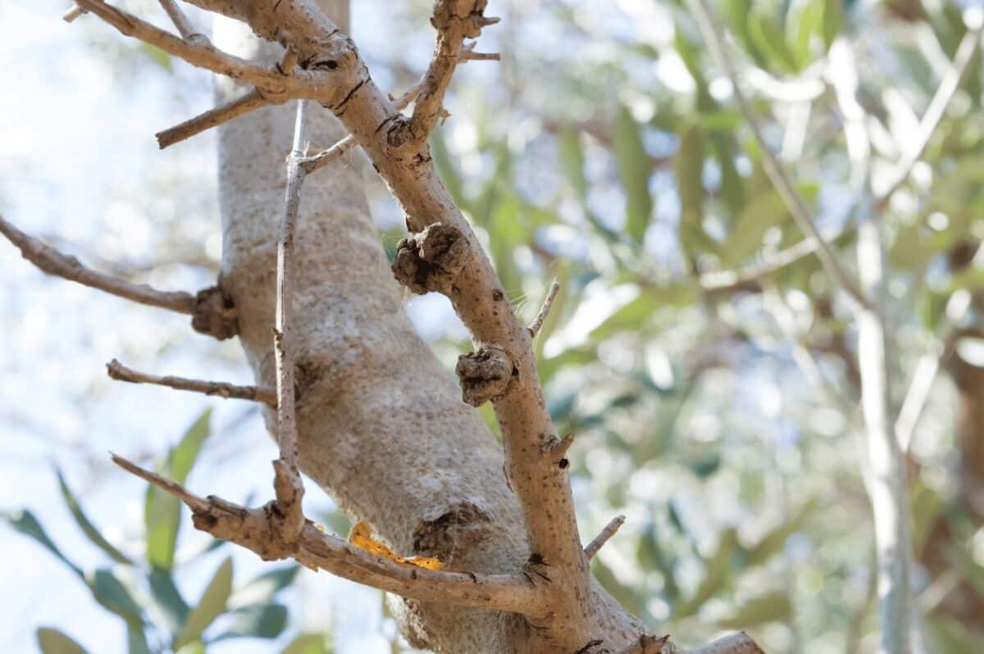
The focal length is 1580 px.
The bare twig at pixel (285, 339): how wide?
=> 0.8 cm
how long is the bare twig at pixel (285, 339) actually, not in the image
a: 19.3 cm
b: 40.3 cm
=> a
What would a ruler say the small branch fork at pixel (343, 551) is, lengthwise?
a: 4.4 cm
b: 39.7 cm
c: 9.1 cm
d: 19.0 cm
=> d
